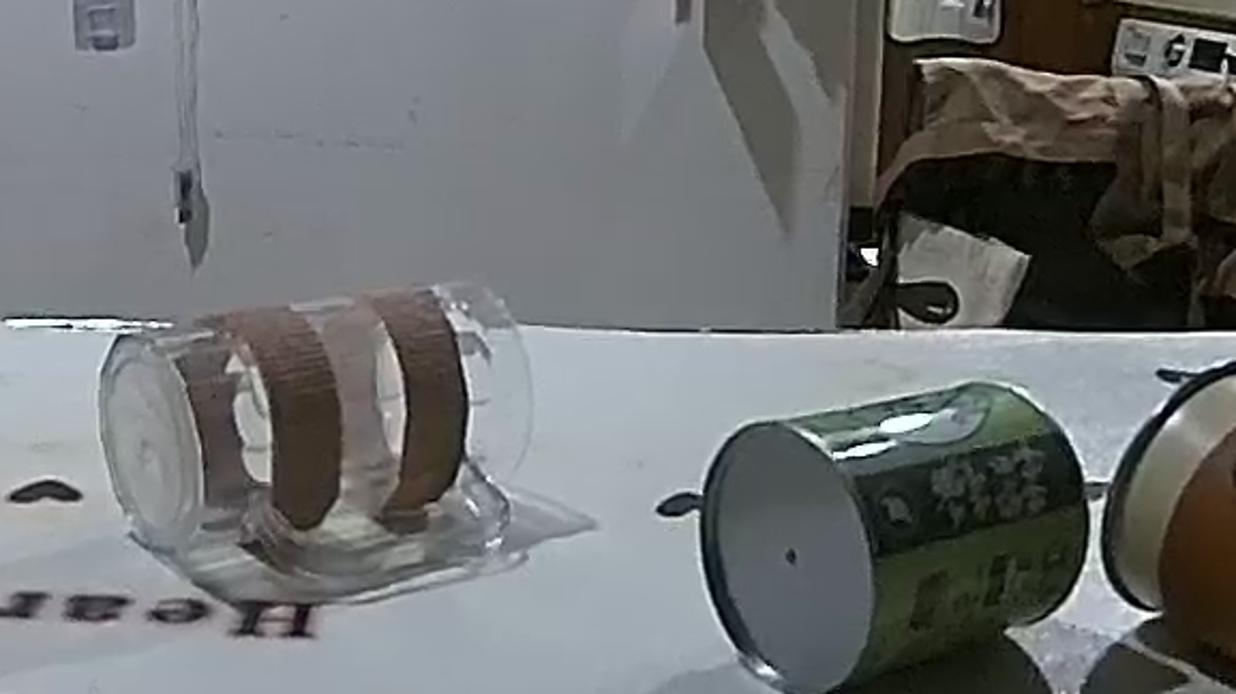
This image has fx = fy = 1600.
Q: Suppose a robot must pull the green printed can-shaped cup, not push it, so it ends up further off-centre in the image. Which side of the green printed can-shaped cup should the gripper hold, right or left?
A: right
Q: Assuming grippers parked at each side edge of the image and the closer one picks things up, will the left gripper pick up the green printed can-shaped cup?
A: no
